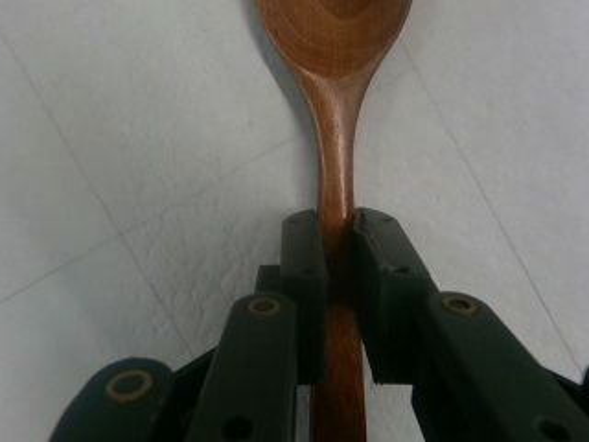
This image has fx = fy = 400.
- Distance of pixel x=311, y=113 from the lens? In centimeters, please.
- 9.2 cm.
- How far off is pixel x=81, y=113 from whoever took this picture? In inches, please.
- 4.2 in.
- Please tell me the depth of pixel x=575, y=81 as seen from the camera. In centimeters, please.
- 10.9 cm.
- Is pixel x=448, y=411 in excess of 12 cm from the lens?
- No.
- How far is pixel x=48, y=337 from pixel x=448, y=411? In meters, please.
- 0.103 m.
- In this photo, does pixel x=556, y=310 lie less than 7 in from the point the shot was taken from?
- Yes.
